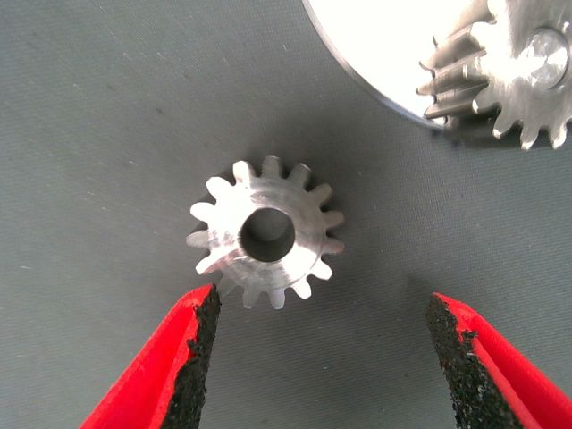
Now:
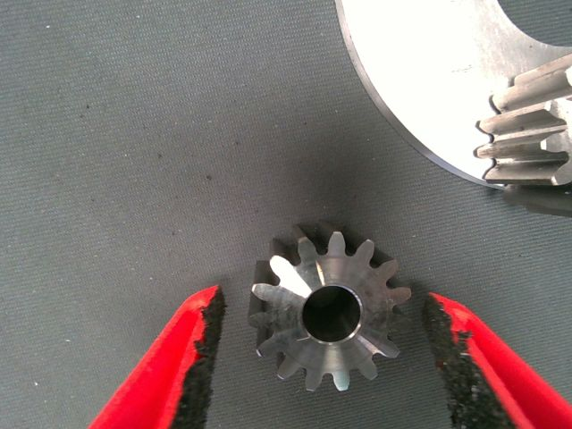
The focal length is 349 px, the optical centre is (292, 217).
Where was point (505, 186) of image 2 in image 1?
[445, 123]
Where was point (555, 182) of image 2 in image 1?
[476, 106]
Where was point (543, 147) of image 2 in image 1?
[465, 71]
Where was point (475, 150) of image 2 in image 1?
[417, 87]
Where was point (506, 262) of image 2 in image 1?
[449, 201]
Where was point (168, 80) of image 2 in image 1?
[118, 11]
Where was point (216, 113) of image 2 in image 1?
[167, 46]
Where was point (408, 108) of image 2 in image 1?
[354, 44]
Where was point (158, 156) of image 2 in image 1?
[110, 87]
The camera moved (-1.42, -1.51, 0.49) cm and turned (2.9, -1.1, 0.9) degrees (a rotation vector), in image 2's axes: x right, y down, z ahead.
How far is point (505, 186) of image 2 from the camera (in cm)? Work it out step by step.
Same point in image 1: (445, 123)
Lens distortion: small
With the camera's turn undone = (445, 123) rotated by (-2.9, 1.1, -0.9) degrees = (450, 139)
Shift in x = 450 - 505 = -55 px
Pixels from centre = 450 - 292 = 158 px
Depth = (focal length × move right - pixels from centre × move ahead) / shift = (349 × (-1.42) - 158 × 0.49) / (-55) = (-495.58 - 77.42) / (-55) = -573 / (-55) = 10.4 cm
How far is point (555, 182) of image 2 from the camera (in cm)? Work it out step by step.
Same point in image 1: (476, 106)
Lens distortion: small
With the camera's turn undone = (476, 106) rotated by (-2.9, 1.1, -0.9) degrees = (480, 121)
Shift in x = 480 - 555 = -75 px
Pixels from centre = 480 - 292 = 188 px
Depth = (focal length × move right - pixels from centre × move ahead) / shift = (349 × (-1.42) - 188 × 0.49) / (-75) = (-495.58 - 92.12) / (-75) = -587.7 / (-75) = 7.8 cm
